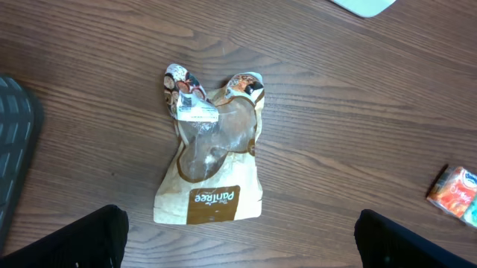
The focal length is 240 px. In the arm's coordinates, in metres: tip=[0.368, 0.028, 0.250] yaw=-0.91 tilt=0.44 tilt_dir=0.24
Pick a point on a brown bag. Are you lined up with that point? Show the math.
Brown bag: pixel (212, 159)
Spot straight below the gripper: (206, 151)
Gap right in the picture ≈ 0.008 m
Gap up in the picture ≈ -0.010 m
Picture right, in the arm's axes = (cos(yaw), sin(yaw)) = (cos(-0.91), sin(-0.91)) = (0.614, -0.790)
Picture up, in the arm's axes = (-sin(yaw), cos(yaw)) = (0.790, 0.614)
Move = gap right * picture right + gap up * picture up = 0.008 * (0.614, -0.790) + (-0.010) * (0.790, 0.614) = (-0.003, -0.012) m
New position = tip + move = (0.368, 0.028) + (-0.003, -0.012) = (0.365, 0.016) m
Distance to move = sqrt((-0.003)^2 + (-0.012)^2) = 0.012 m
Lined up (within 0.02 m)? 0.012 < 0.02, so yes
